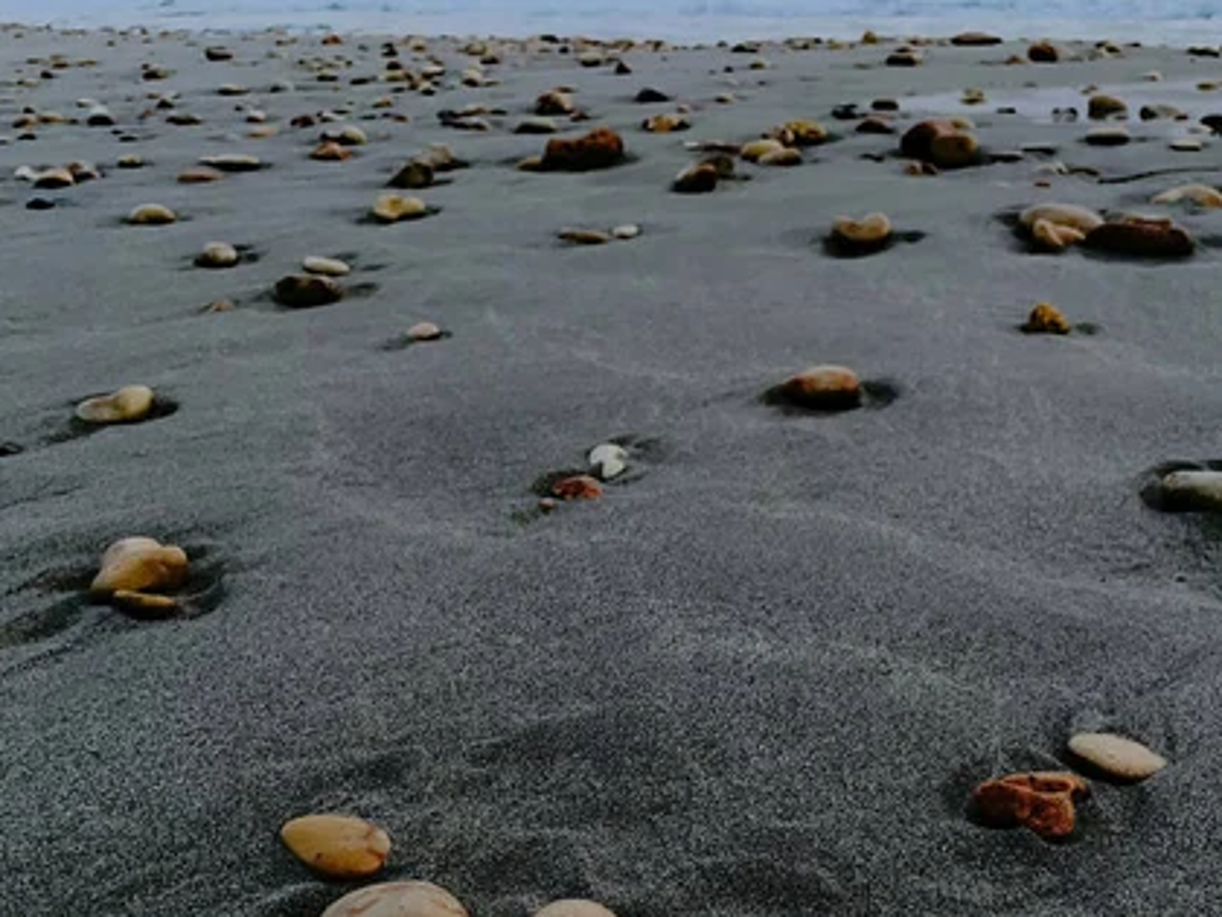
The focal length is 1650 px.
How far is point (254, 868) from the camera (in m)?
0.71
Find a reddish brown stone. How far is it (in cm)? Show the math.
Location: (1031, 804)
Opposite edges: (970, 802), (1086, 796)
Size in pixels = √((1086 − 970)² + (802 − 796)²) = 116 px
Actual size ≈ 5.1 cm
Distance from the camera = focal length × actual size ÷ size in pixels = 1650 × 5.1 ÷ 116 = 72.5 cm
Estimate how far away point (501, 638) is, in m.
0.88
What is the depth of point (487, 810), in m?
0.74
